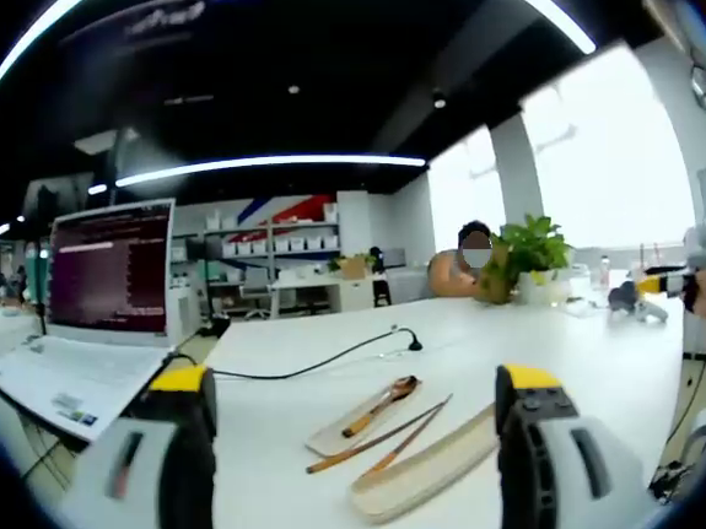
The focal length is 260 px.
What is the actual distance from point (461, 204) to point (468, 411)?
3845mm

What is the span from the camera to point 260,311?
441.2cm

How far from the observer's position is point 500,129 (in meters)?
2.541

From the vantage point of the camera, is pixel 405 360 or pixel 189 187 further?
pixel 189 187

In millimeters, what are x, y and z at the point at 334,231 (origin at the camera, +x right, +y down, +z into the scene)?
(-380, -682, 5270)

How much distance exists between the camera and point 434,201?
14.256 feet

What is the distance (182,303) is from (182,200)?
254.0 centimetres

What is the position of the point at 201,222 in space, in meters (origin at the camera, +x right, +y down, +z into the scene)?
(-3.010, -0.811, 4.450)

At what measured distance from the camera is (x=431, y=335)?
699 millimetres

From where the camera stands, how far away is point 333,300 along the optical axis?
3.266 m

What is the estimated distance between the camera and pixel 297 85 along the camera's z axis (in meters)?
1.924

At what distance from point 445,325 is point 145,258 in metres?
0.807

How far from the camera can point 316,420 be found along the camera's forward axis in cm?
33.4

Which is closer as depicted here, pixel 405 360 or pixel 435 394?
pixel 435 394

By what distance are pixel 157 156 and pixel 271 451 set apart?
4.039 meters

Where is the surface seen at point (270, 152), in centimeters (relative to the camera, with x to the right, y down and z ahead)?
(-123.6, -166.0, 345.4)

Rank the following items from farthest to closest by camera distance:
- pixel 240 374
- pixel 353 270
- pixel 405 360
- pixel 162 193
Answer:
pixel 162 193 → pixel 353 270 → pixel 405 360 → pixel 240 374

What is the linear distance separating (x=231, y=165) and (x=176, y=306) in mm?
2190

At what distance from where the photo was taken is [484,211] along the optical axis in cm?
319.6

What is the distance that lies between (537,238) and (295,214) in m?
4.780

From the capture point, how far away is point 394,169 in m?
4.915

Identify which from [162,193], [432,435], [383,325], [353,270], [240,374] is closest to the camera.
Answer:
[432,435]

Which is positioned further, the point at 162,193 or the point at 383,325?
the point at 162,193
